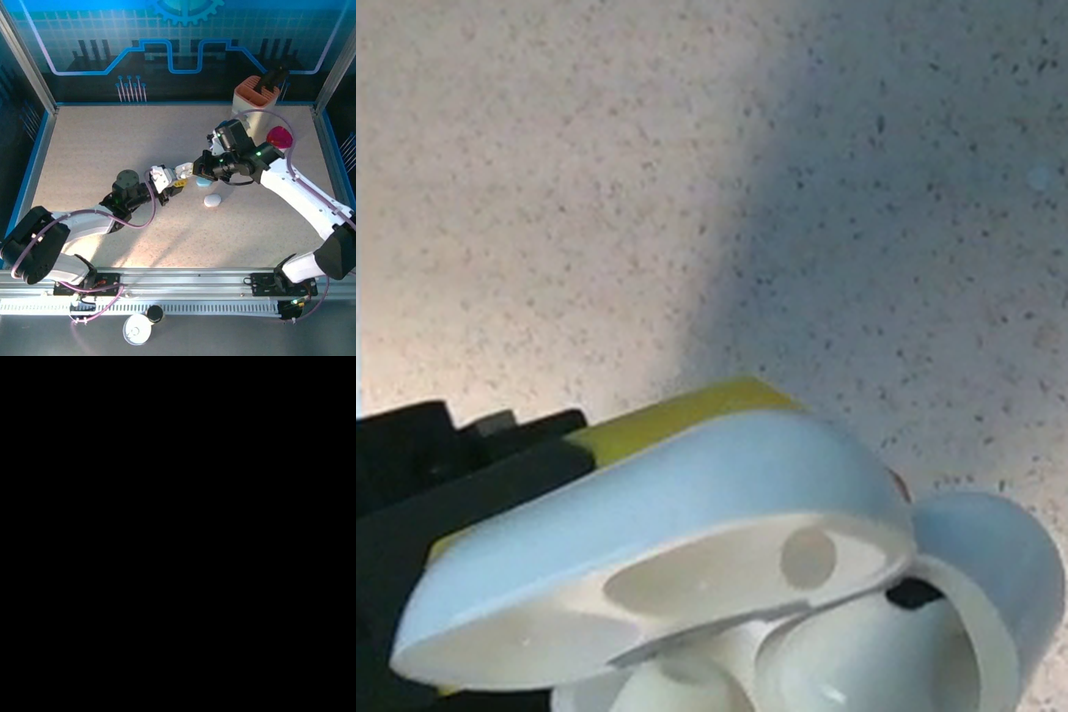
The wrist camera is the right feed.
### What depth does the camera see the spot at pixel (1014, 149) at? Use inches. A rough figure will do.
approx. 13 in

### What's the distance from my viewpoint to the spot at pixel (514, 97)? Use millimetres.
approx. 519 mm

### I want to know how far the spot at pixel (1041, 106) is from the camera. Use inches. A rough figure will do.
approx. 12 in

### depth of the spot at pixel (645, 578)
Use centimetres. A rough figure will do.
approx. 11 cm

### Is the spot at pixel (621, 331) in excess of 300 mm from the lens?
yes

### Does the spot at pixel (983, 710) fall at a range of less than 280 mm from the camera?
yes

